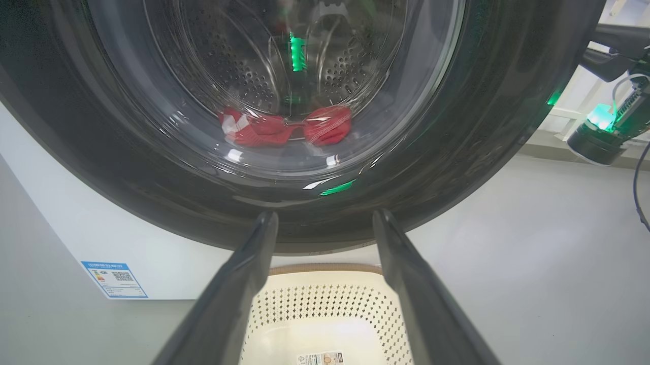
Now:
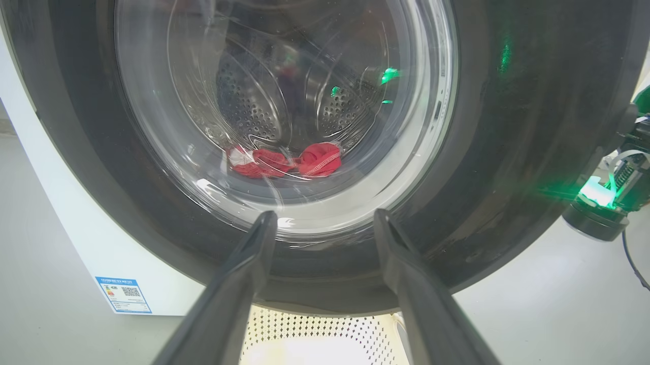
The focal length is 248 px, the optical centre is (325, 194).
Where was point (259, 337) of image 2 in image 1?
[264, 320]
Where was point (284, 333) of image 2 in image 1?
[291, 315]
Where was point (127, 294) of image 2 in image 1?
[118, 279]
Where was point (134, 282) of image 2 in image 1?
[124, 266]
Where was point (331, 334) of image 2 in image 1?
[340, 315]
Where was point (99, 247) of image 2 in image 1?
[81, 228]
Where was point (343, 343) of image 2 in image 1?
[353, 326]
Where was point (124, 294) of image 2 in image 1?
[115, 279]
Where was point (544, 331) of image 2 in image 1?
[556, 306]
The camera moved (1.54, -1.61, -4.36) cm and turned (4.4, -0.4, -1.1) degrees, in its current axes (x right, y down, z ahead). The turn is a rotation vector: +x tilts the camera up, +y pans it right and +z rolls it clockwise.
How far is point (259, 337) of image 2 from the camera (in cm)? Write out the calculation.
In image 1: (264, 320)
Lens distortion: small
Corrected for the turn = (264, 320) rotated by (-4.4, 0.4, 1.1) degrees = (261, 343)
Shift in y = 343 - 337 = 6 px, too small to triangulate
Estimated depth ~ 46.2 cm
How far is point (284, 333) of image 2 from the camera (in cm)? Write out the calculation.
In image 1: (291, 315)
Lens distortion: small
Corrected for the turn = (291, 315) rotated by (-4.4, 0.4, 1.1) degrees = (289, 339)
Shift in y = 339 - 333 = 6 px, too small to triangulate
Estimated depth ~ 49.7 cm
